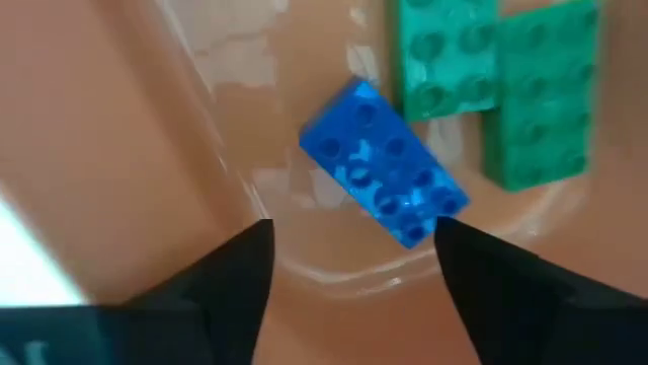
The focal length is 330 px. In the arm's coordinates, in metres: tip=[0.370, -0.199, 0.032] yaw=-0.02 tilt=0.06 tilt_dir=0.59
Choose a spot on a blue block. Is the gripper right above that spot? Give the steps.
Blue block: pixel (358, 140)
Where the gripper would land: (343, 195)
Error right in the image ≈ 0.003 m
Error up in the image ≈ 0.028 m
Image right, in the arm's axes = (cos(yaw), sin(yaw)) = (cos(-0.02), sin(-0.02)) = (1.000, -0.020)
Image up, in the arm's axes = (-sin(yaw), cos(yaw)) = (0.020, 1.000)
Move = error right × image right + error up × image up = 0.003 × (1.000, -0.020) + 0.028 × (0.020, 1.000) = (0.004, 0.028) m
New position = tip + move = (0.370, -0.199) + (0.004, 0.028) = (0.374, -0.171) m
Distance to move = √(0.004² + 0.028²) = 0.028 m
Lined up (within 0.02 m)? 0.028 ≥ 0.02, so no
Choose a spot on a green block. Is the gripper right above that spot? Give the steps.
Green block: pixel (443, 57)
Where the gripper would land: (343, 195)
Error right in the image ≈ 0.035 m
Error up in the image ≈ 0.058 m
Image right, in the arm's axes = (cos(yaw), sin(yaw)) = (cos(-0.02), sin(-0.02)) = (1.000, -0.020)
Image up, in the arm's axes = (-sin(yaw), cos(yaw)) = (0.020, 1.000)
Move = error right × image right + error up × image up = 0.035 × (1.000, -0.020) + 0.058 × (0.020, 1.000) = (0.036, 0.057) m
New position = tip + move = (0.370, -0.199) + (0.036, 0.057) = (0.406, -0.142) m
Distance to move = √(0.036² + 0.057²) = 0.067 m
Lined up (within 0.02 m)? 0.067 ≥ 0.02, so no
